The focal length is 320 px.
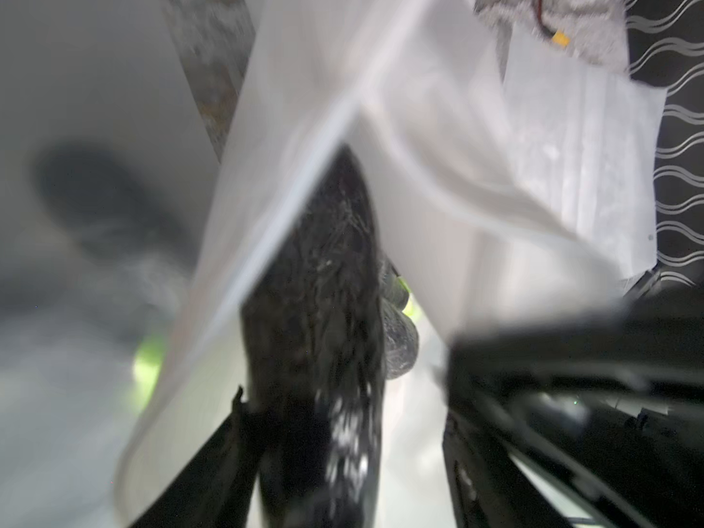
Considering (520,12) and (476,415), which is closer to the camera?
(476,415)

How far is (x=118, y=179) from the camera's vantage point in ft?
0.54

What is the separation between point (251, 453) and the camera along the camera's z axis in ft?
0.28

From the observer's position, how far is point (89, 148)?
0.16m

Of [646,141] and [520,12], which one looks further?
[646,141]

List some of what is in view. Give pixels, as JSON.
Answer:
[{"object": "dark eggplant", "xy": [318, 316]}, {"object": "translucent zip-top bag", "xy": [348, 65]}]

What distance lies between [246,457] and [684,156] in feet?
2.09

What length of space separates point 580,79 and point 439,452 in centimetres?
40.6

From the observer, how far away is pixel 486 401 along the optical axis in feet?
0.26

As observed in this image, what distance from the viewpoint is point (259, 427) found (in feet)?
0.29

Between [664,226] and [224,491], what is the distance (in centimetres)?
67.1

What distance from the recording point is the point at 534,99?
320mm

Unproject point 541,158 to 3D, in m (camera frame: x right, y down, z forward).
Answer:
(0.203, -0.106, 0.338)

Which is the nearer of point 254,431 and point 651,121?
point 254,431

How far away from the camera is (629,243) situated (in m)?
0.47

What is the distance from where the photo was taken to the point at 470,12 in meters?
0.26

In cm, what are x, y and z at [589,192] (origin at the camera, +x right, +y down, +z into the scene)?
(29.6, -8.5, 39.8)
